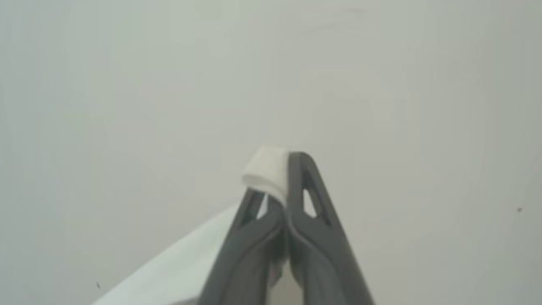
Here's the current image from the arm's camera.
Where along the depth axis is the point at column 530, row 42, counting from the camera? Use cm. 50.3 cm
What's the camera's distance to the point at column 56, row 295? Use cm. 61.6 cm
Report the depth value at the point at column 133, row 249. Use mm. 598 mm
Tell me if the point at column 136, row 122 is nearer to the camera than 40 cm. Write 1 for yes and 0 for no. 0
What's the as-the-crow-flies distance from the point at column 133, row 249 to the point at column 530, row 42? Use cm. 61.4 cm
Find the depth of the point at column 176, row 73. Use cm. 59.1 cm
